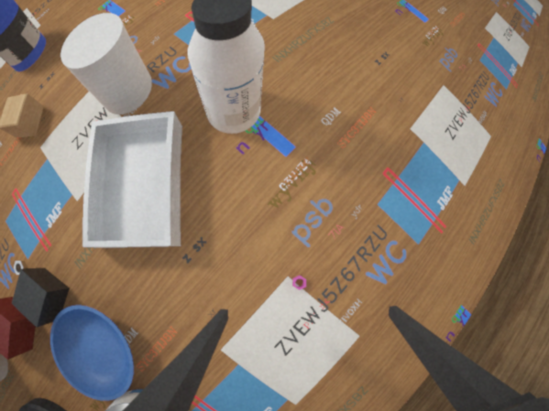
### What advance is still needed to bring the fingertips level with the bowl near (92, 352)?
3.5 centimetres

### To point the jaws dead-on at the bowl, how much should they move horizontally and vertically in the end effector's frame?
17.6 centimetres to the left, 6.6 centimetres down

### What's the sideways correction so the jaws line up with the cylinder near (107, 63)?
13.5 centimetres to the left

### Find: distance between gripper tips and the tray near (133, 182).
16.8 centimetres

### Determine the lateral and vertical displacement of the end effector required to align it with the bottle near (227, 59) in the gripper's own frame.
4.3 centimetres to the left, 13.5 centimetres up

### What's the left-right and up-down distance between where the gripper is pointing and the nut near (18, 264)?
26.3 centimetres to the left, 0.2 centimetres up

